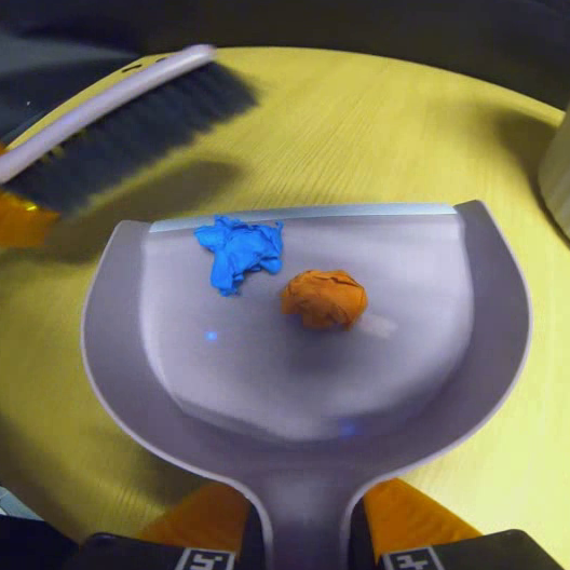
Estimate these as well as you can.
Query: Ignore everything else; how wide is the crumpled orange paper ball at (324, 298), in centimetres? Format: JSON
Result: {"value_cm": 3.8}
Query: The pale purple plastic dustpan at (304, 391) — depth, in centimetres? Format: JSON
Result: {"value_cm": 14.4}
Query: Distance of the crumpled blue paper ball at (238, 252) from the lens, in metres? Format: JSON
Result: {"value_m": 0.164}
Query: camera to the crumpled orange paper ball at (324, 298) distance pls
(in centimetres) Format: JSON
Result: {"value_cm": 14.8}
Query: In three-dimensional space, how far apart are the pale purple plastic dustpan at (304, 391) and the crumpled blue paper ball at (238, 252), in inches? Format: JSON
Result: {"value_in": 3.2}
